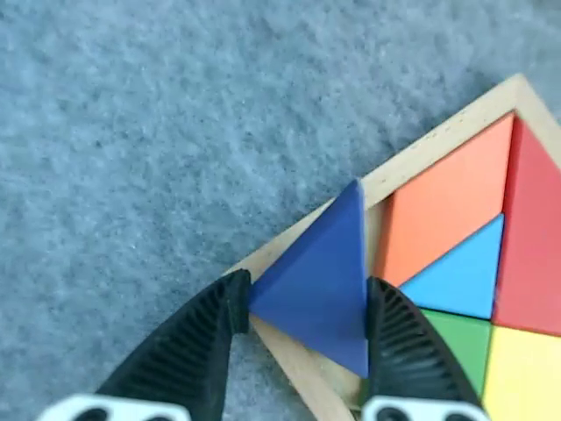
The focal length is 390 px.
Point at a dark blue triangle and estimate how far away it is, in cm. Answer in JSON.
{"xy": [319, 281], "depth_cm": 10.4}
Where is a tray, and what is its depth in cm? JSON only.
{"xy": [448, 140], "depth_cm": 12.8}
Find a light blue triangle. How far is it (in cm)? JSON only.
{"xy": [465, 276], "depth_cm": 12.4}
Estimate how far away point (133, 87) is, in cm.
13.1
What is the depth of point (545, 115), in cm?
13.2
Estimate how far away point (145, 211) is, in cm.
12.8
